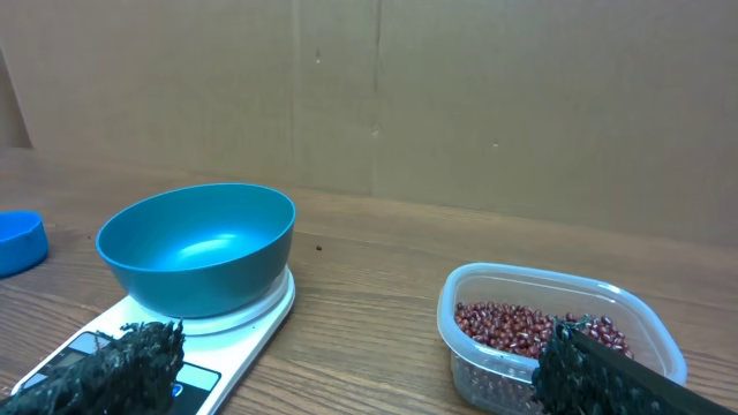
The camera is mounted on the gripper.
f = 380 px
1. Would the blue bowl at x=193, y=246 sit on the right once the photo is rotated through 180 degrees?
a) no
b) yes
b
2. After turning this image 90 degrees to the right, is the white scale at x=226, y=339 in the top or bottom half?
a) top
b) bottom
a
